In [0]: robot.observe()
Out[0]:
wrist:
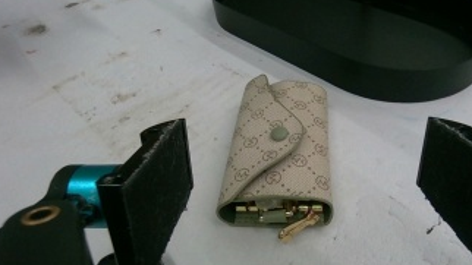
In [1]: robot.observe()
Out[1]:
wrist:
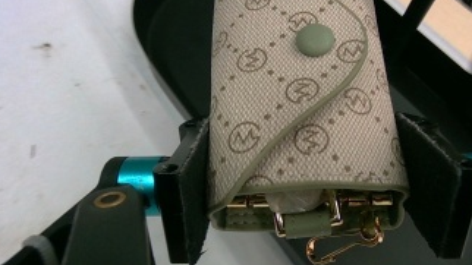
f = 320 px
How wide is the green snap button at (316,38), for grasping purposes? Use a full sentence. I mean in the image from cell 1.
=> A gripper closing on the green snap button at (316,38) needs an opening of about 1.1 centimeters.
